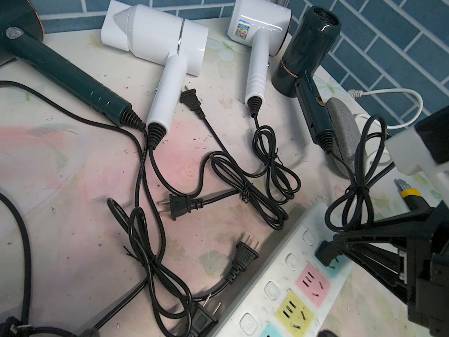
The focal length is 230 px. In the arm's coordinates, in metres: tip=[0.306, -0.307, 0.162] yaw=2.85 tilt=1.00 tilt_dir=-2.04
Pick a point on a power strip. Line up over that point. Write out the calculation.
Power strip: at (257, 308)
Spot straight below the gripper: (169, 335)
Gap right in the picture ≈ 0.081 m
Gap up in the picture ≈ 0.021 m
Picture right, in the arm's axes = (cos(yaw), sin(yaw)) = (cos(2.85), sin(2.85)) = (-0.958, 0.287)
Picture up, in the arm's axes = (-sin(yaw), cos(yaw)) = (-0.287, -0.958)
Move = gap right * picture right + gap up * picture up = 0.081 * (-0.958, 0.287) + 0.021 * (-0.287, -0.958) = (-0.084, 0.003) m
Target = tip + move = (0.306, -0.307) + (-0.084, 0.003) = (0.222, -0.304) m
Length of the move = sqrt((-0.084)^2 + 0.003^2) = 0.084 m
Lined up already (within 0.02 m)? 0.084 >= 0.02, so no
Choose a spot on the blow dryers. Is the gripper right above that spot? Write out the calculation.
Blow dryers: at (159, 38)
Spot straight below the gripper: (169, 335)
Gap right in the picture ≈ -0.049 m
Gap up in the picture ≈ 0.353 m
Picture right, in the arm's axes = (cos(yaw), sin(yaw)) = (cos(2.85), sin(2.85)) = (-0.958, 0.287)
Picture up, in the arm's axes = (-sin(yaw), cos(yaw)) = (-0.287, -0.958)
Move = gap right * picture right + gap up * picture up = -0.049 * (-0.958, 0.287) + 0.353 * (-0.287, -0.958) = (-0.054, -0.352) m
Target = tip + move = (0.306, -0.307) + (-0.054, -0.352) = (0.252, -0.659) m
Length of the move = sqrt((-0.054)^2 + (-0.352)^2) = 0.356 m
Lined up (within 0.02 m)? 0.356 >= 0.02, so no
